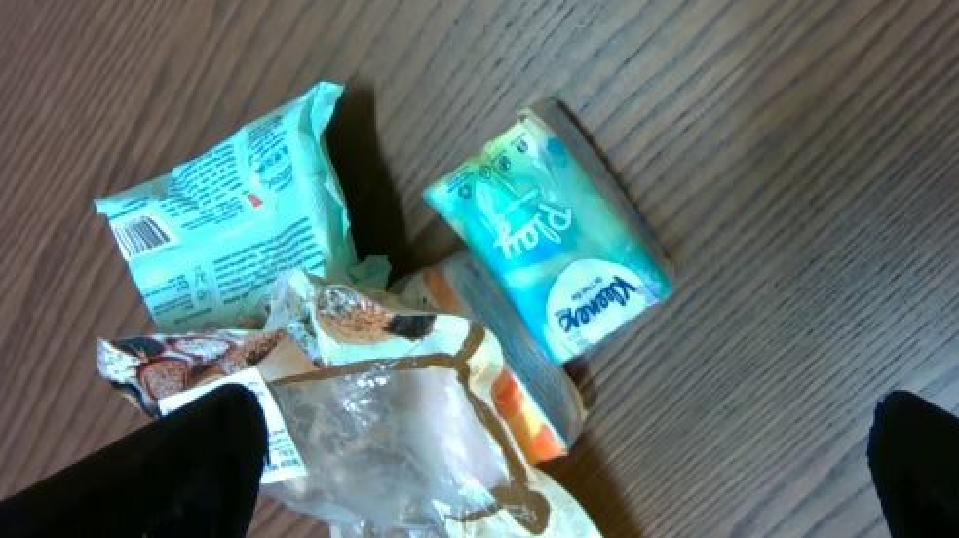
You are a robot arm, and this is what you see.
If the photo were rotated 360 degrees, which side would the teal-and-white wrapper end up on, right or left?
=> left
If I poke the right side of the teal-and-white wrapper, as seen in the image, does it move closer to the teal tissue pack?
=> no
